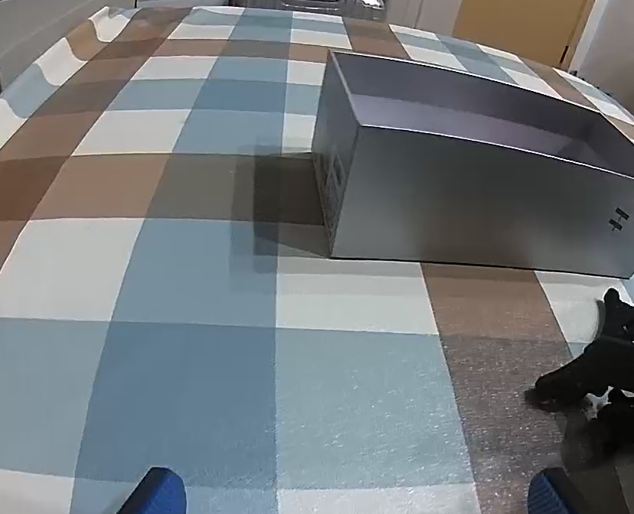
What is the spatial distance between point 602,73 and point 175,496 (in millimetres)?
2658

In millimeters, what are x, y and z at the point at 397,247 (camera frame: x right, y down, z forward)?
(34, -4, 203)

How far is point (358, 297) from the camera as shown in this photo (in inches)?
7.45

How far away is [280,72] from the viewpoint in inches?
14.86

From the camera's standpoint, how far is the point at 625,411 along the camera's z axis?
0.490ft

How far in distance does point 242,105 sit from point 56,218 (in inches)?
6.13

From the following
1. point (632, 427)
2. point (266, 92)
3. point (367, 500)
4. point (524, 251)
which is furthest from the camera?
point (266, 92)

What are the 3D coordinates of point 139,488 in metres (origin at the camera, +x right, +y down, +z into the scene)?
(-0.043, 0.051, 0.094)

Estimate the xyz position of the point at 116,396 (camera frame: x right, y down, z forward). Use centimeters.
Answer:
(-6.7, 4.3, 14.2)

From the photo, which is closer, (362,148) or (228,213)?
(362,148)

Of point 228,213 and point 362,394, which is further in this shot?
point 228,213

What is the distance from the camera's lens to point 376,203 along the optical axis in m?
0.186

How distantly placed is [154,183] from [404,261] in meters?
0.132

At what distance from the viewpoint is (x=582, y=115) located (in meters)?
0.264

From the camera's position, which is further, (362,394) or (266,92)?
(266,92)

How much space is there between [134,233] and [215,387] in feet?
0.298

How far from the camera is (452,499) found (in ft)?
0.418

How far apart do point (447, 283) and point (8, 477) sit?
188 millimetres

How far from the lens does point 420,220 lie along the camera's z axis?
0.194m

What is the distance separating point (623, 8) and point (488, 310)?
2.561 metres

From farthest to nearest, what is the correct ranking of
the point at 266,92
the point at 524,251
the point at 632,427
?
1. the point at 266,92
2. the point at 524,251
3. the point at 632,427

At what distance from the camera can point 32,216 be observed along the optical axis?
0.679 ft

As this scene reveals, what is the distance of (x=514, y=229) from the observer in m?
0.202
